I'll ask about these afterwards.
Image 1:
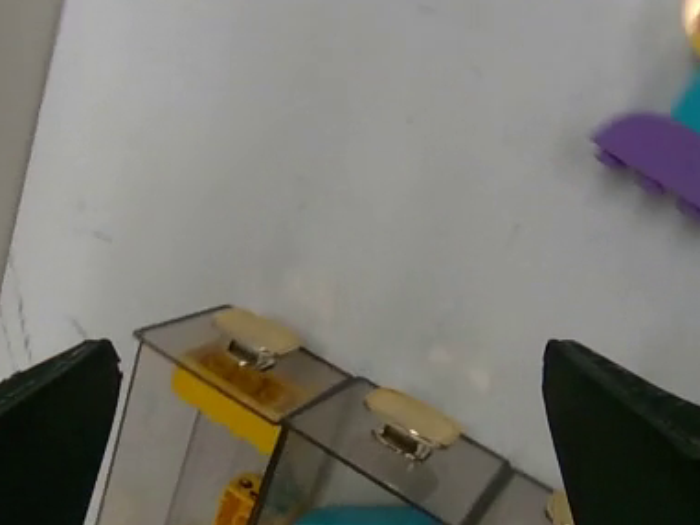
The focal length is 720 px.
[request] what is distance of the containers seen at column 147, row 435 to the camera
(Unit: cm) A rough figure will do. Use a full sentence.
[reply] In this image, the depth of the containers seen at column 147, row 435 is roughly 36 cm.
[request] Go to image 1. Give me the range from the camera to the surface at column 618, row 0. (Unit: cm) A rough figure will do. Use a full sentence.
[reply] The picture puts the surface at column 618, row 0 at a depth of 26 cm.
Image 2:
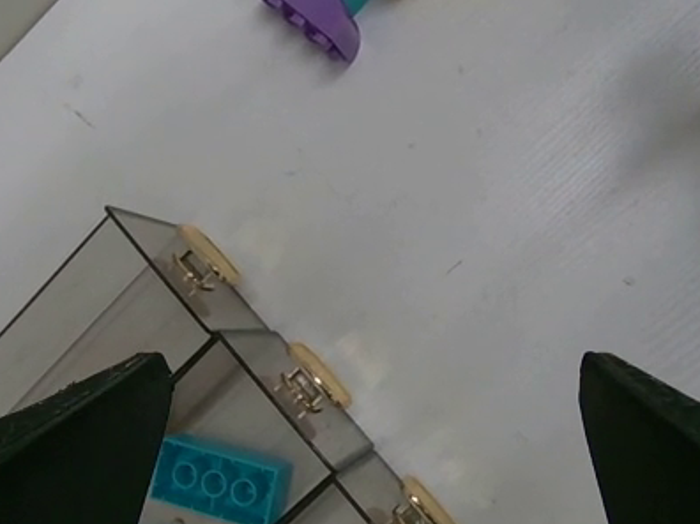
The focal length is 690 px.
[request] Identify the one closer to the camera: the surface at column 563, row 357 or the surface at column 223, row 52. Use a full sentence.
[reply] Comparing the surface at column 563, row 357 and the surface at column 223, row 52, the smaller distance from the camera belongs to the surface at column 563, row 357.
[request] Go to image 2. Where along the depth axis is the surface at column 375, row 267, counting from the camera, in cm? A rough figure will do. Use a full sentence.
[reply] Looking through the camera, the surface at column 375, row 267 is about 35 cm away.
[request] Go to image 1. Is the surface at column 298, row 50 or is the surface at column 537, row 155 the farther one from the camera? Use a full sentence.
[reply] Of the surface at column 298, row 50 and the surface at column 537, row 155, the camera is farther from the surface at column 298, row 50.
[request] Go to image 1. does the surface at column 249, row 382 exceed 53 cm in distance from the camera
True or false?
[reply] False.
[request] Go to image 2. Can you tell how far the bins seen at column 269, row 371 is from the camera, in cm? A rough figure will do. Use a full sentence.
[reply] The distance from the camera to the bins seen at column 269, row 371 is 31 cm.
